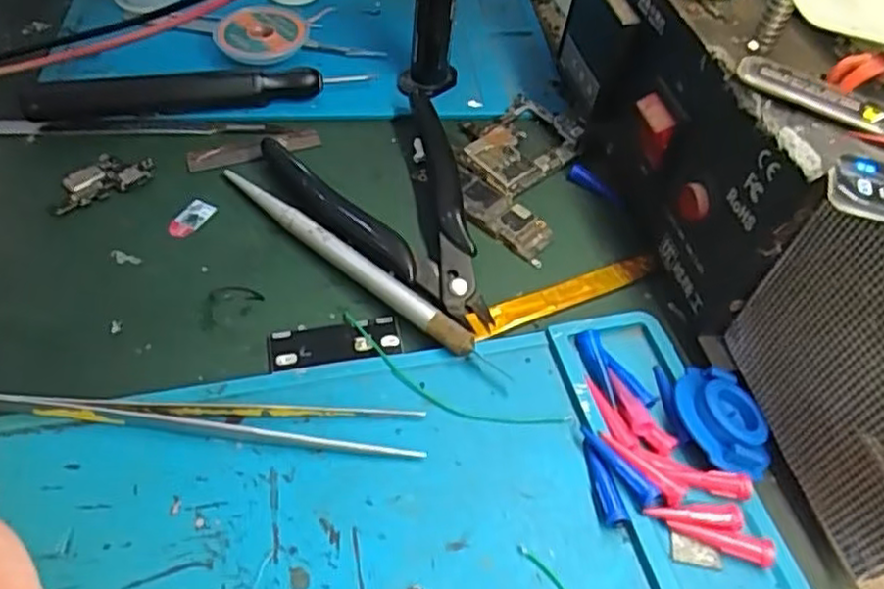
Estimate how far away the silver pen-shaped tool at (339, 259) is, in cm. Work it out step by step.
Edges: (225, 170), (473, 351)
Real size across the view ≈ 11.3 cm
Size in the image = √((473 - 225)² + (351 - 170)²) = 307 px
Focal length ≈ 700 px
Depth = focal length × real size / size in the image = 700 × 11.3 / 307 = 25.8 cm
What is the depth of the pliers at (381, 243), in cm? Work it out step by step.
Edges: (416, 90), (490, 323)
Real size across the view ≈ 9.7 cm
Size in the image = √((490 - 416)² + (323 - 90)²) = 244 px
Depth = focal length × real size / size in the image = 700 × 9.7 / 244 = 27.8 cm
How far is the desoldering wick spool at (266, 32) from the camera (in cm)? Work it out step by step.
Edges: (212, 36), (308, 36)
Real size across the view ≈ 4.6 cm
Size in the image = 308 - 212 = 96 px
Depth = focal length × real size / size in the image = 700 × 4.6 / 96 = 33.5 cm
